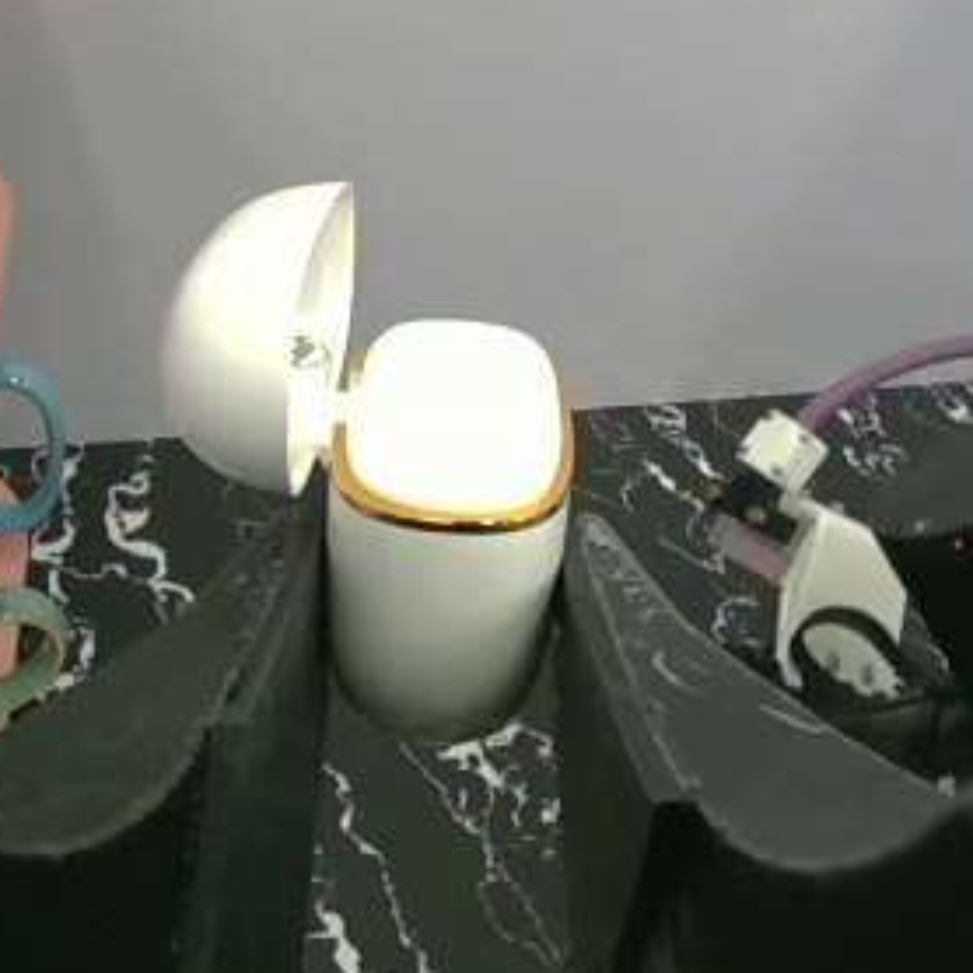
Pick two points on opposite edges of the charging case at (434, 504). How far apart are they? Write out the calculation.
Actual size: about 5.2 cm
Edge pixels: (244, 206), (538, 666)
Size in the image = sqrt((538 - 244)^2 + (666 - 206)^2) = 546 px
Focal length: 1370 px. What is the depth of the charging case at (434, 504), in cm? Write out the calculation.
Distance from the camera = focal length * actual size / size in the image = 1370 * 5.2 / 546 = 13.0 cm
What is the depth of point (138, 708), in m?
0.09
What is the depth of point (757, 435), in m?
0.41
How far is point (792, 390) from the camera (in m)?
0.94
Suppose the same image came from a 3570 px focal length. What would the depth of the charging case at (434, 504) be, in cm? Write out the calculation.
Distance from the camera = focal length * actual size / size in the image = 3570 * 5.2 / 546 = 34.0 cm
